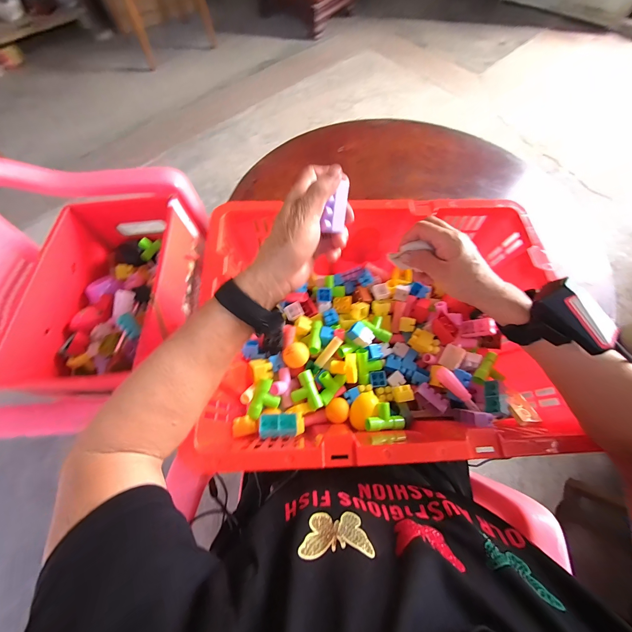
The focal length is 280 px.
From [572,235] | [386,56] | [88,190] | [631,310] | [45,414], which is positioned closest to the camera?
[45,414]

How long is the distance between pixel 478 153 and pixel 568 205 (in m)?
1.053

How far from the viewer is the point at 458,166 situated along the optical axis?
67.6 cm

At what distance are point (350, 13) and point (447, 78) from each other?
2.660ft

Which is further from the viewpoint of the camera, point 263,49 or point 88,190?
point 263,49

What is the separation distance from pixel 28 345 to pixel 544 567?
71.3 cm

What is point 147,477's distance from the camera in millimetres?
217

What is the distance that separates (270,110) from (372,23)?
1.045 metres

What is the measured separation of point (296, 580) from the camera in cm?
18.4

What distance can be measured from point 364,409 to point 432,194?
51.8 centimetres

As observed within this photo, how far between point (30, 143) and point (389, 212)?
6.750 feet

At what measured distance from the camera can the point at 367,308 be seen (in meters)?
0.481

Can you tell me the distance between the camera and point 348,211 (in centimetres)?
28.2

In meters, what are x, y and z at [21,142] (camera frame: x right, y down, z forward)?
(-1.523, -0.899, 1.443)

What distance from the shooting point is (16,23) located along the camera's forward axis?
1432 mm

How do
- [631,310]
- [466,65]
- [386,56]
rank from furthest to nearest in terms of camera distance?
[386,56] > [466,65] > [631,310]

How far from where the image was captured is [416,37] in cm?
170.1

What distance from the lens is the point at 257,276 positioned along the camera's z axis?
0.789 ft

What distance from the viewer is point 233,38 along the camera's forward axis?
1.584m

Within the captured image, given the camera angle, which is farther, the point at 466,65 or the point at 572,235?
the point at 466,65

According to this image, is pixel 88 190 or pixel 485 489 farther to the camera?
pixel 88 190

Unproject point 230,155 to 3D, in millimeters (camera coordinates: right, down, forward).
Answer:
(-429, -813, 1402)

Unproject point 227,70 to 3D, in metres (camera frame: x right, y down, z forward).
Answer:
(-0.506, -1.406, 1.580)
